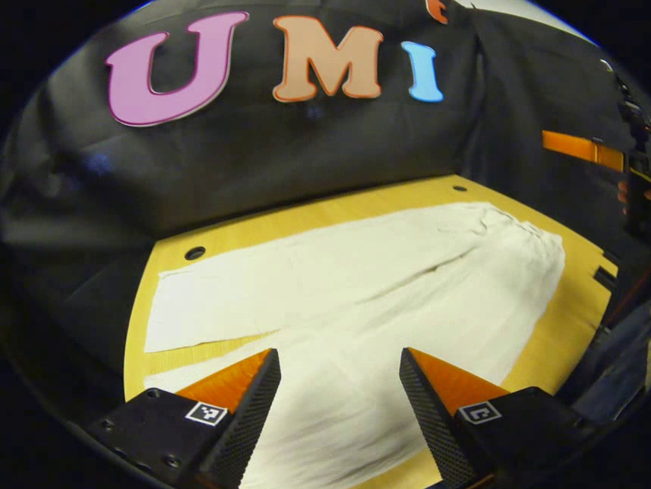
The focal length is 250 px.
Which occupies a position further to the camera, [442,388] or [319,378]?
[319,378]

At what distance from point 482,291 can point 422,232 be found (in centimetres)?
21.4

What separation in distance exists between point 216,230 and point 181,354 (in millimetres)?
371

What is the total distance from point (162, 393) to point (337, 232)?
1.555 feet

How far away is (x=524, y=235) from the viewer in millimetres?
488

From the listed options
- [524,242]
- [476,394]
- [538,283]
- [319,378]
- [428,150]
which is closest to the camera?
[476,394]

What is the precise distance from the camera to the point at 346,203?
0.653 meters

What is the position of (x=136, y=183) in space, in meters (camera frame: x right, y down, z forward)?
(-0.442, -0.162, 0.422)

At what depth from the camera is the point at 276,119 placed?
48.3 centimetres

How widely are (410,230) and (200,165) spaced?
1.666ft

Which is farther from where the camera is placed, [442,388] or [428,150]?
[428,150]

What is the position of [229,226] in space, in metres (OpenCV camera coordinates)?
(-0.245, -0.053, 0.581)

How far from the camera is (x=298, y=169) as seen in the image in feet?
1.908

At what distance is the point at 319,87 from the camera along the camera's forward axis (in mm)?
459

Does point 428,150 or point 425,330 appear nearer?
point 425,330

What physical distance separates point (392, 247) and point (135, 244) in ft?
2.096

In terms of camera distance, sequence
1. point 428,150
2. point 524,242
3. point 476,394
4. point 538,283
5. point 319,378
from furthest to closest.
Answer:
point 428,150
point 524,242
point 538,283
point 319,378
point 476,394

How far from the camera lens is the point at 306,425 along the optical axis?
0.600 ft

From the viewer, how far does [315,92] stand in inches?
18.38

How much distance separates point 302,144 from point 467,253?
0.470m

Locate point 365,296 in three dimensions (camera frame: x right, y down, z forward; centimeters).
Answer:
(5.8, 8.9, 35.1)

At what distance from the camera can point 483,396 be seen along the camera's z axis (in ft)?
0.223

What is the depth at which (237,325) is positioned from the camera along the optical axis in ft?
1.040
